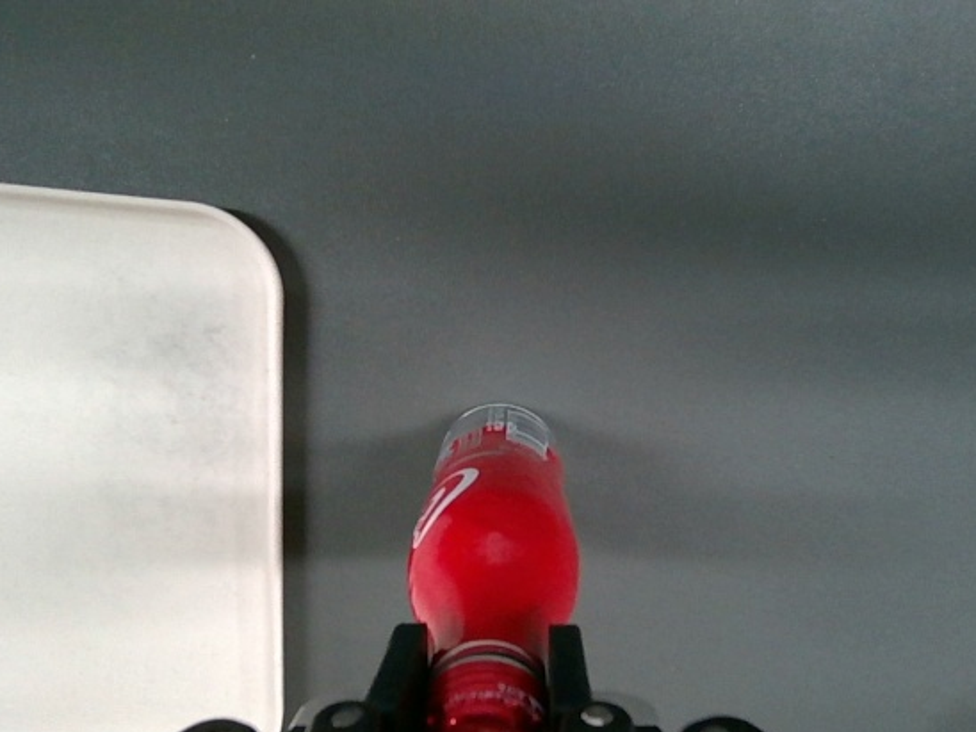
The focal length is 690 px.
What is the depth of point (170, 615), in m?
0.313
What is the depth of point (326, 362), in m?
0.285
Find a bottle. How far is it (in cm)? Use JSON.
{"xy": [492, 553], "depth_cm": 17.7}
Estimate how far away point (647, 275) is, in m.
0.283
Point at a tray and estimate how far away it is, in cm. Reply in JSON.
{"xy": [102, 463], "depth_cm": 29.2}
